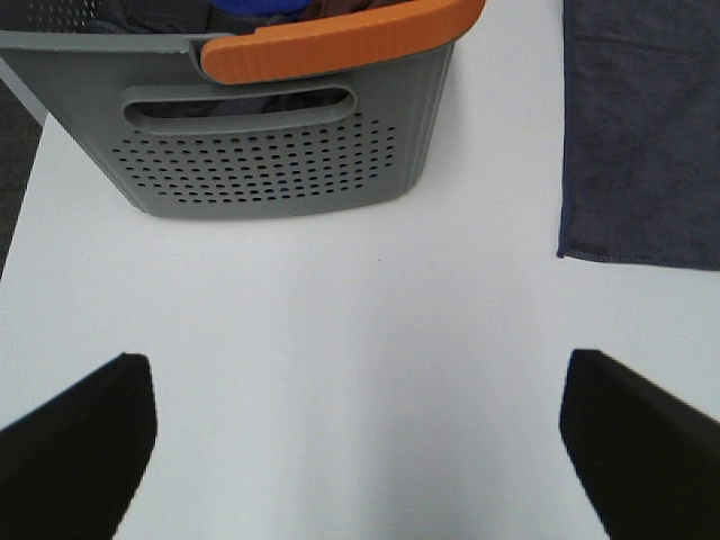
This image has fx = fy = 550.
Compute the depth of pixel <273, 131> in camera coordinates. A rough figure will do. around 31 centimeters
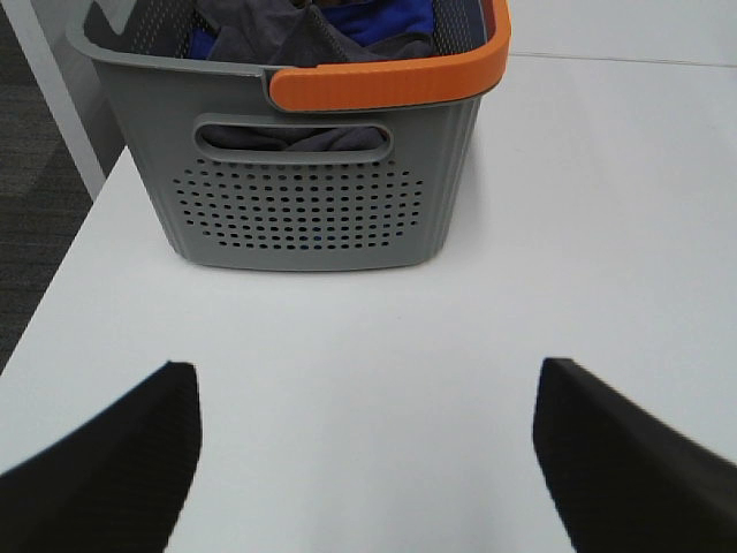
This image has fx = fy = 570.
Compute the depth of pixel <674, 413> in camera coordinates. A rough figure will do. around 39 centimeters
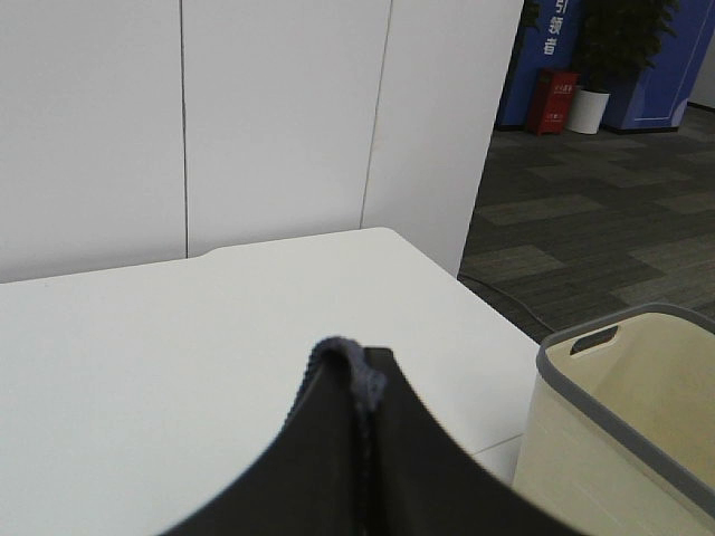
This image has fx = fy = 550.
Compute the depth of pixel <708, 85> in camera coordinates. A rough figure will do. around 642 centimeters
